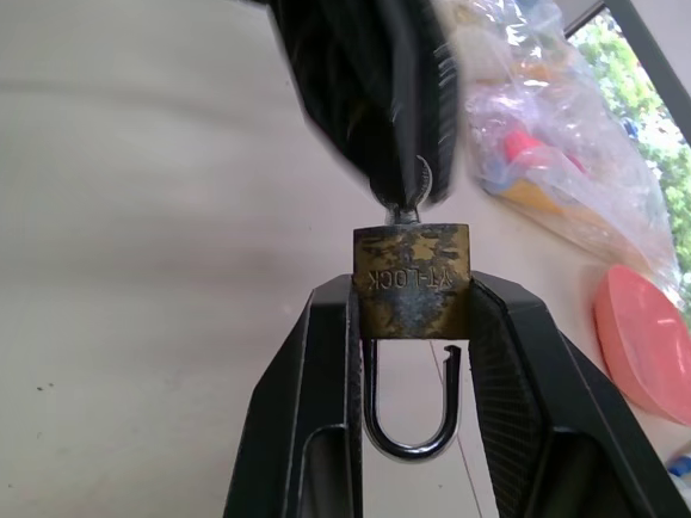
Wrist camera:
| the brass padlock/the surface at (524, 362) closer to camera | The surface at (524, 362) |
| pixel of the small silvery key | (406, 216) |
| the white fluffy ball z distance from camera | No white fluffy ball in this image |
